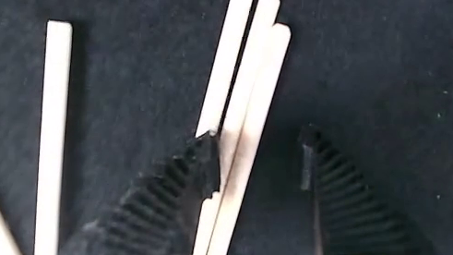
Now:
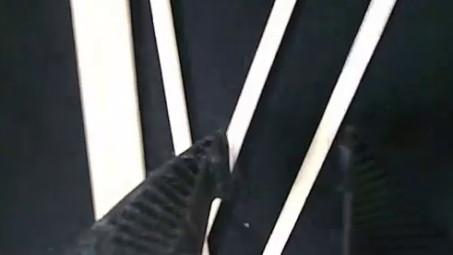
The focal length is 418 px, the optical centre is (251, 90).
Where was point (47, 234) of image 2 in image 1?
out of view
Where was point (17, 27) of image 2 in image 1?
out of view
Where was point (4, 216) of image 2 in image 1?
out of view
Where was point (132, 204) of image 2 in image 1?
on the gripper
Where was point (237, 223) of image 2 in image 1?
out of view
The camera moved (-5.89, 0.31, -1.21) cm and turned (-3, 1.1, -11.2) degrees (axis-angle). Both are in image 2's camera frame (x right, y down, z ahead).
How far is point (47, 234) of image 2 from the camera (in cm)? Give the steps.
In image 1: out of view, so can't triangulate
Estimated depth ~ 14.9 cm
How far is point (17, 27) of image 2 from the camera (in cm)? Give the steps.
In image 1: out of view, so can't triangulate
Estimated depth ~ 13.1 cm
